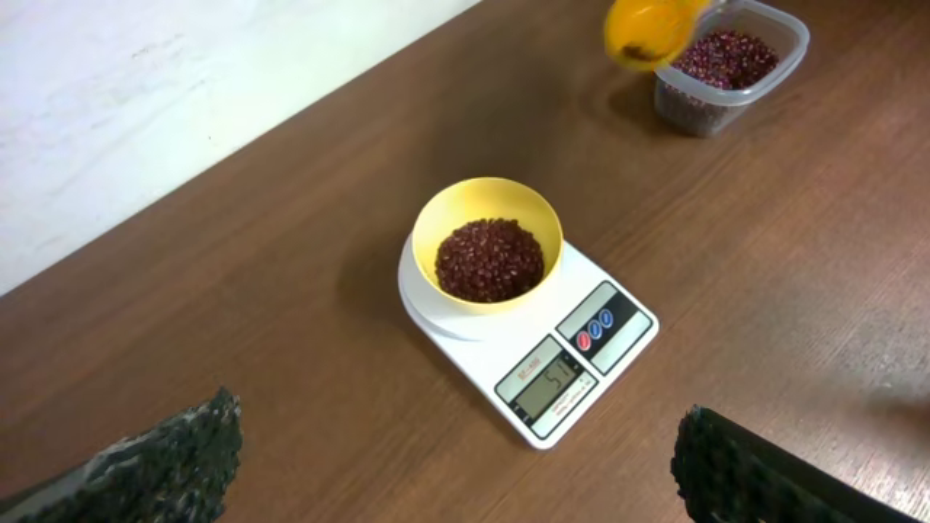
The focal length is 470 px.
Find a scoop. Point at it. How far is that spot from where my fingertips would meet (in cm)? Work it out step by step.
Where the fingertips would meet: at (461, 429), depth ≈ 9.5 cm
Scoop: at (650, 29), depth ≈ 37.4 cm
Ahead = object depth - fingertip depth = 37.4 - 9.5 = 27.9 cm
Right of the fingertips ≈ 14.8 cm
Down from the fingertips ≈ -21.9 cm
Total distance = √(ahead² + right² + down²) = √(27.9² + 14.8² + (-21.9)²) = 38.4 cm
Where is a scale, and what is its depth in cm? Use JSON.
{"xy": [545, 362], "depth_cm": 38.8}
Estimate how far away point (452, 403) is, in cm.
39.7
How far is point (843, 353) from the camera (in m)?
0.396
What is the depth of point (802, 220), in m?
0.464
